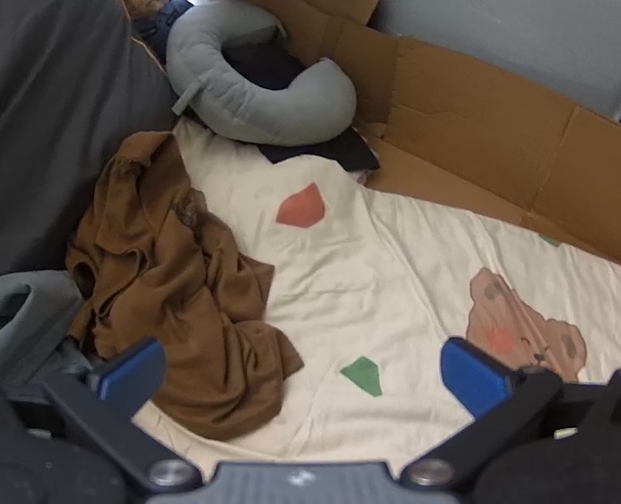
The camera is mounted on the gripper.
[request] By what amount is pixel column 183, row 186 deeper than pixel column 108, row 481?
[reply] 47.2 cm behind.
[request] What's the distance to pixel column 515, row 200 from the camera position?
[reply] 67.6 cm from the camera.
[request] Compute the depth of pixel column 224, row 308 in camera coordinates.
[reply] It's roughly 49.5 cm from the lens.
[request] Report the depth value at pixel column 520, row 58.
[reply] About 54.8 cm.
[request] What is the depth value of pixel column 431, row 495?
[reply] Maybe 5.4 cm.
[request] How far off is pixel column 289, row 227 from whoever took this picture?
[reply] Close to 56.8 cm.
[request] how far between pixel column 183, row 186 and pixel column 520, row 58
[reply] 50.9 cm
